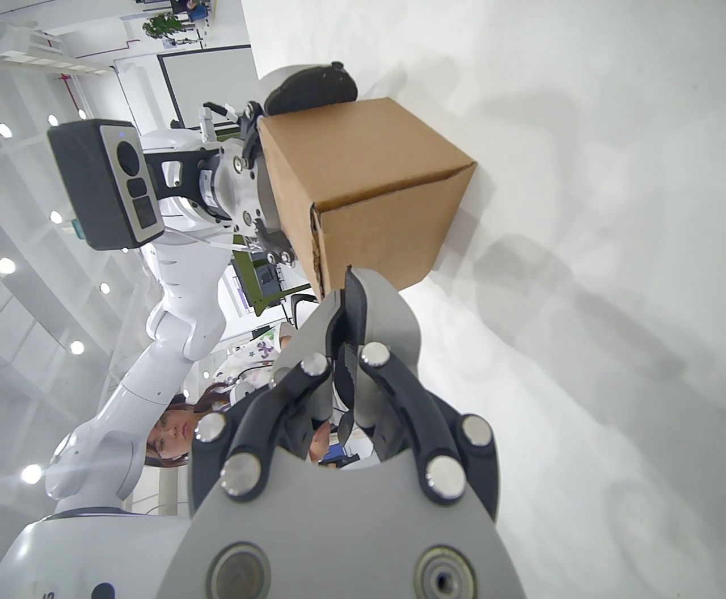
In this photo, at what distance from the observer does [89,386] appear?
3693mm

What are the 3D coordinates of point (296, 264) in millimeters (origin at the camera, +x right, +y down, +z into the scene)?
(-45, -14, 198)

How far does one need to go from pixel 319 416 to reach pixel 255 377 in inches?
35.36

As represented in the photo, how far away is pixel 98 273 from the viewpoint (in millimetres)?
4424

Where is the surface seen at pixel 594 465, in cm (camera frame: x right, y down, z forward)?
(10.7, 8.3, 11.0)

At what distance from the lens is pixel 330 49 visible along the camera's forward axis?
0.202m

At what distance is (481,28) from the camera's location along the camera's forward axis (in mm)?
94

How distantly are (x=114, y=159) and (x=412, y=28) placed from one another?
160mm

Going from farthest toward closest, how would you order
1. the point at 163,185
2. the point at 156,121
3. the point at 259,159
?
the point at 156,121, the point at 163,185, the point at 259,159

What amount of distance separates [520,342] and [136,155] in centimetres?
22.8

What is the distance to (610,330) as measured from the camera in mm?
89

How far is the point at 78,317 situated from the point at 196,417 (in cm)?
475.5

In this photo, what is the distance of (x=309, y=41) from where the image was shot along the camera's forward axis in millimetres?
229

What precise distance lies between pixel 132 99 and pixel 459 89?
647.7 cm

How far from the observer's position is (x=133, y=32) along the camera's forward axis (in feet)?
11.329

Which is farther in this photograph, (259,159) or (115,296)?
(115,296)

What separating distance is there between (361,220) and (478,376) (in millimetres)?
133

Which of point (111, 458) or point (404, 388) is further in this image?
point (111, 458)

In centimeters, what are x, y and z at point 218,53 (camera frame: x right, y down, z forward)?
(-58.3, -96.3, 106.5)

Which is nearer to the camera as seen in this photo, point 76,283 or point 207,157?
point 207,157

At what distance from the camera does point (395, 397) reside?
7.1cm

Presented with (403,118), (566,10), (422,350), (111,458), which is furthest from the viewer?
(111,458)

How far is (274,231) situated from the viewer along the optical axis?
197 millimetres
